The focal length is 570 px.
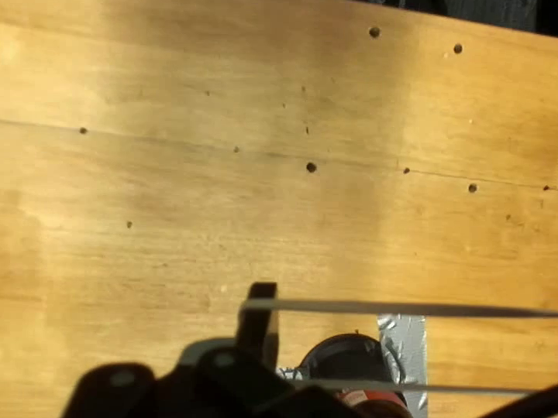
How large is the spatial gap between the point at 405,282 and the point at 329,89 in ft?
0.651

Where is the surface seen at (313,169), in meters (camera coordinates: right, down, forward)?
(0.032, -0.036, 0.520)

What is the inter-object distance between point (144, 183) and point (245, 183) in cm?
8.7

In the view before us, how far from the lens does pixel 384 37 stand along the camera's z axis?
0.506 metres

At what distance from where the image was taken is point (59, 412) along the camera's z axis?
0.533m

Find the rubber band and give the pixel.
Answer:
(414, 310)

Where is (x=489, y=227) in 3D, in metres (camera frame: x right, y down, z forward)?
(0.206, 0.018, 0.544)

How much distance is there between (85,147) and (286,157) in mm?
171

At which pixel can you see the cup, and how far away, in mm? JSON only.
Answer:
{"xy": [344, 358], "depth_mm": 526}

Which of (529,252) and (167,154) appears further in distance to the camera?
(529,252)

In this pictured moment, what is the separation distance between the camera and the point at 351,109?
1.683 feet

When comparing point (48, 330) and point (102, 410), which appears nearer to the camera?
point (102, 410)

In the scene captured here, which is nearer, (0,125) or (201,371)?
(201,371)

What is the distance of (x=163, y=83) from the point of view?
494mm

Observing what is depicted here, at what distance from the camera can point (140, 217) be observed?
511mm

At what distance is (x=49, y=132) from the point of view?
49.3 cm

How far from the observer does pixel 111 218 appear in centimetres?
50.8

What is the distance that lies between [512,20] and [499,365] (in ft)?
3.504

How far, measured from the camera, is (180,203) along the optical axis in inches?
20.13
